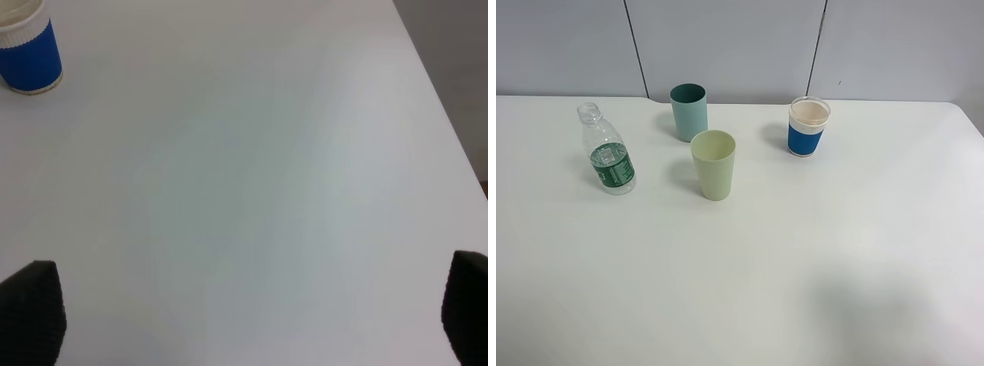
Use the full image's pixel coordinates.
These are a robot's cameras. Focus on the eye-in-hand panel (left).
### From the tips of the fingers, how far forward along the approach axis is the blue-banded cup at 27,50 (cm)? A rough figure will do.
33

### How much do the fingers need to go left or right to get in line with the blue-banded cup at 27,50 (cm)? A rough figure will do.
left by 20

